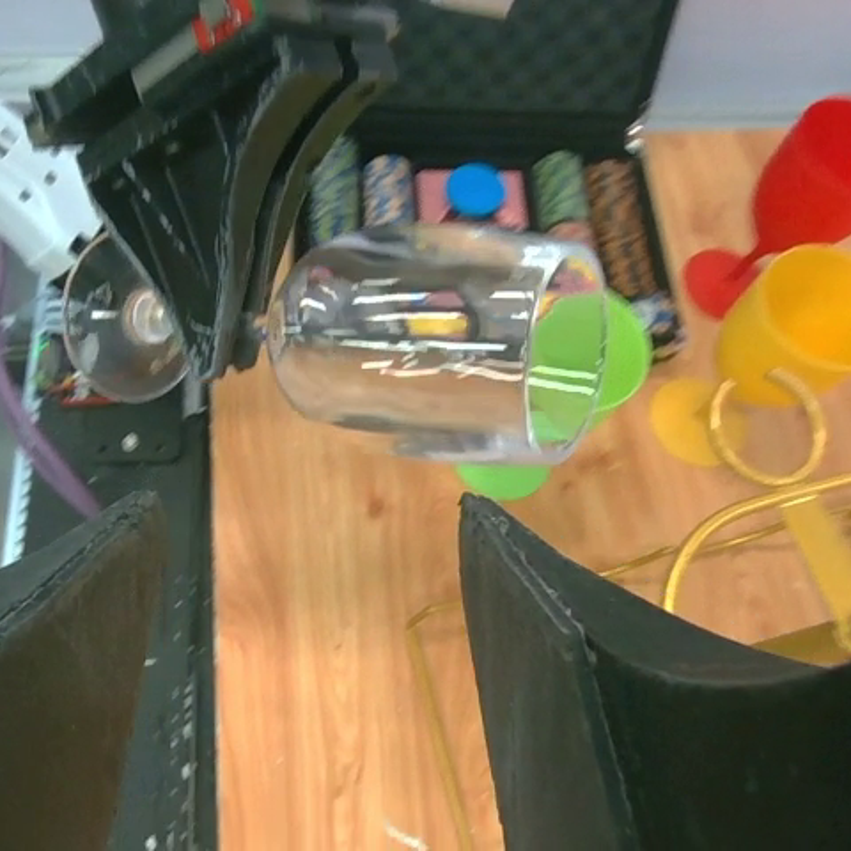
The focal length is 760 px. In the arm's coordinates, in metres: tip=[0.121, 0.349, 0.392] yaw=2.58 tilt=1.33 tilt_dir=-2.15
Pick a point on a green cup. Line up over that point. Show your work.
Green cup: at (564, 344)
Spot straight below the gripper: (290, 705)
Gap right in the image ≈ 0.067 m
Gap up in the image ≈ 0.057 m
Image right, in the arm's axes = (cos(yaw), sin(yaw)) = (cos(2.58), sin(2.58)) = (-0.846, 0.533)
Image up, in the arm's axes = (-sin(yaw), cos(yaw)) = (-0.533, -0.846)
Move = gap right * image right + gap up * image up = 0.067 * (-0.846, 0.533) + 0.057 * (-0.533, -0.846) = (-0.087, -0.013) m
New position = tip + move = (0.121, 0.349) + (-0.087, -0.013) = (0.034, 0.336) m
Distance to move = sqrt((-0.087)^2 + (-0.013)^2) = 0.088 m
Already lined up (within 0.02 m)? 0.088 >= 0.02, so no
